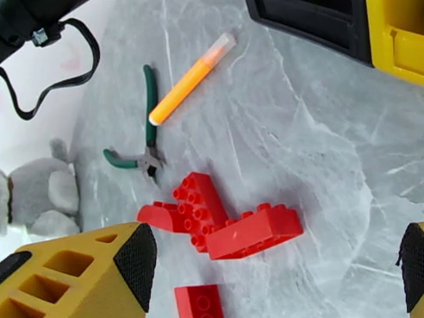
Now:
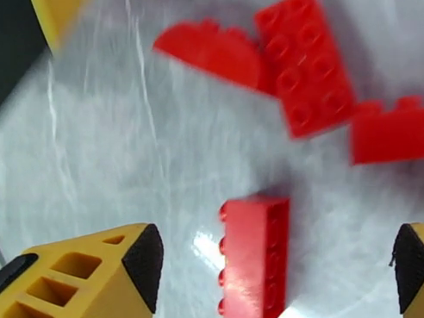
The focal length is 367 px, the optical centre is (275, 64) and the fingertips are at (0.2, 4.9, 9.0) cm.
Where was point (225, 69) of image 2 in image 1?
[161, 224]
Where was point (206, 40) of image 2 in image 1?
[153, 211]
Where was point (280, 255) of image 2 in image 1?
[216, 316]
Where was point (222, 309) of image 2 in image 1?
out of view
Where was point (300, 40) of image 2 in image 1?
[188, 201]
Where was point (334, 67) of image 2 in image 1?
[204, 211]
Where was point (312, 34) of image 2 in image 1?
[193, 196]
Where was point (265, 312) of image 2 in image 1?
out of view
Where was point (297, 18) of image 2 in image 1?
[186, 189]
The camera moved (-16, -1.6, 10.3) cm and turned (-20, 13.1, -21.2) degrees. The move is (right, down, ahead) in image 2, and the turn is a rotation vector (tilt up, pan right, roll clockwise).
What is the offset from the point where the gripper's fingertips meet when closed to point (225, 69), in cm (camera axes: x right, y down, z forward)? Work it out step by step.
Match in image 1: (161, 224)
Lens distortion: too large to triangulate
Depth by eye ~ 16.0 cm
Right of the camera = (x - centre x) * depth / focal length = (225 - 275) * 16.0 / 367 = -2.2 cm
Down from the camera = (y - centre y) * depth / focal length = (69 - 64) * 16.0 / 367 = 0.2 cm
From the fingertips = (right, down, depth) - fingertips = (-2.2, 0.2, 16.0) - (0.2, 4.9, 9.0) = (-2.4, -4.7, 7.0) cm
Would closing now pinch that exact spot? no
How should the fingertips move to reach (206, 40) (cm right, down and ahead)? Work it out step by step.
Match in image 1: (153, 211)
Lens distortion: too large to triangulate
Depth by eye ~ 16.7 cm
Right of the camera = (x - centre x) * depth / focal length = (206 - 275) * 16.7 / 367 = -3.1 cm
Down from the camera = (y - centre y) * depth / focal length = (40 - 64) * 16.7 / 367 = -1.1 cm
From the fingertips = (right, down, depth) - fingertips = (-3.1, -1.1, 16.7) - (0.2, 4.9, 9.0) = (-3.3, -6.0, 7.7) cm
Would closing now pinch that exact spot? no
